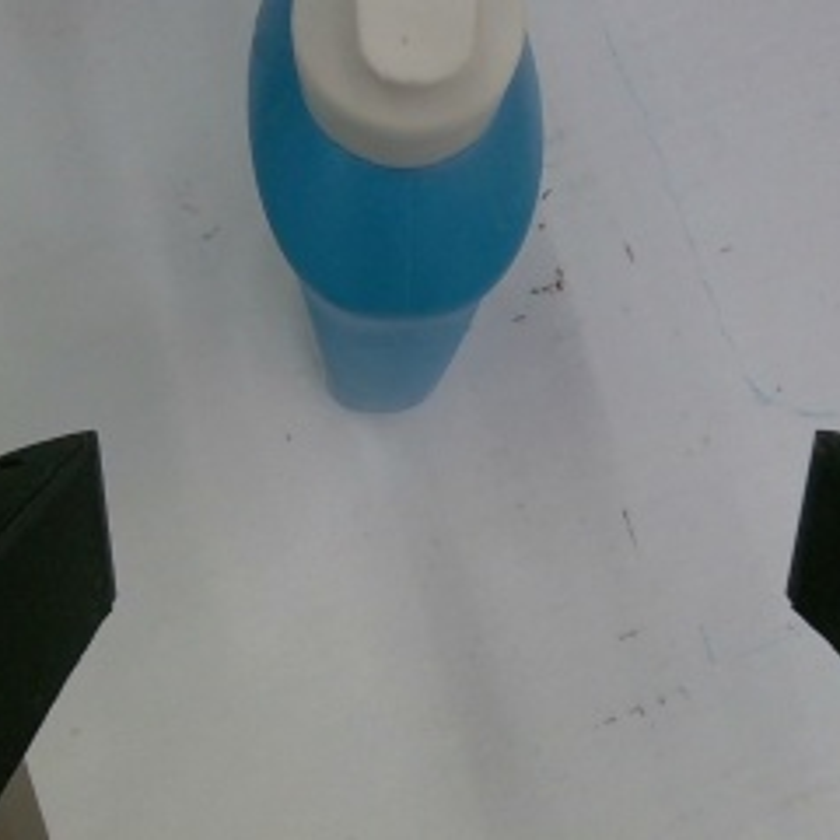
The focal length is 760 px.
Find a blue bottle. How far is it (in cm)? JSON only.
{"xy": [393, 96], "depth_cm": 10.1}
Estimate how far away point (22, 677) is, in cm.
7.4
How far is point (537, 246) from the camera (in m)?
0.299
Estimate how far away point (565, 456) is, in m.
0.292
